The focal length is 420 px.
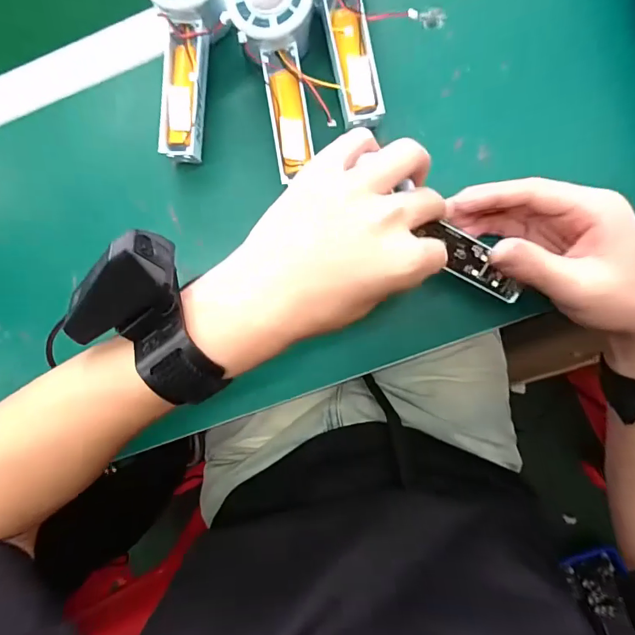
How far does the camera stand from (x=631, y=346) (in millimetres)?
297

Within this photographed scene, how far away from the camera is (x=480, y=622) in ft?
0.85

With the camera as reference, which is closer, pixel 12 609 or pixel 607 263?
pixel 12 609

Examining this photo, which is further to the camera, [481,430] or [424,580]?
[481,430]

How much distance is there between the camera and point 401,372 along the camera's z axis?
48.3 cm

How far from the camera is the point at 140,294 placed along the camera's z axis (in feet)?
0.66

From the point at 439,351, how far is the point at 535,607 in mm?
233

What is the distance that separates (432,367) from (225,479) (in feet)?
0.85

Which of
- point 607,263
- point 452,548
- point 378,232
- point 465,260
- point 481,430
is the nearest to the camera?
point 378,232

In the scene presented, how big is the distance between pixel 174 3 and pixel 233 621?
1.301 ft

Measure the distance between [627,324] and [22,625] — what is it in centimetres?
36.3

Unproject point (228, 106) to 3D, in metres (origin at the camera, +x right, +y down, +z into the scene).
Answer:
(-0.073, -0.173, 0.326)

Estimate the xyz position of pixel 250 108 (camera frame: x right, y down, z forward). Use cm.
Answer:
(-5.6, -17.3, 33.3)

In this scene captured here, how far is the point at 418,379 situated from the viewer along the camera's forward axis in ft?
1.57

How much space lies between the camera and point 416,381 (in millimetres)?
480

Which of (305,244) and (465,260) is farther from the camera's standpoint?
(465,260)

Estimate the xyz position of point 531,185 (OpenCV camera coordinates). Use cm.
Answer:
(12.7, -8.2, 26.6)

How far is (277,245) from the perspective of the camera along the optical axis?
0.713 ft

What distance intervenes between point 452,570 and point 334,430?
0.581ft

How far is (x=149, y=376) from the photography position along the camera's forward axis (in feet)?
0.68

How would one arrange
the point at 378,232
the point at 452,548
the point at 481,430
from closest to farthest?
the point at 378,232 < the point at 452,548 < the point at 481,430

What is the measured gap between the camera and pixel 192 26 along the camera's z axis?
281 mm

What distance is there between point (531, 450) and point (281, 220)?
2.481ft
